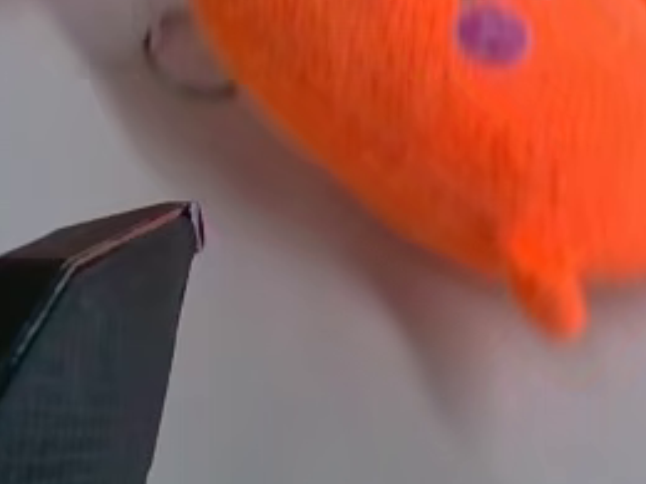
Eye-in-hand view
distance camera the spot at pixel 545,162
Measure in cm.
Close to 14.1cm.
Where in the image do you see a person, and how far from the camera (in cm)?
There isn't a person in this view.
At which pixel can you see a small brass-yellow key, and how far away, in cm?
I can't tell, because I don't see any small brass-yellow key.
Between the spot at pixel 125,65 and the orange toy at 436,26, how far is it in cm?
The distance is about 6.2cm.
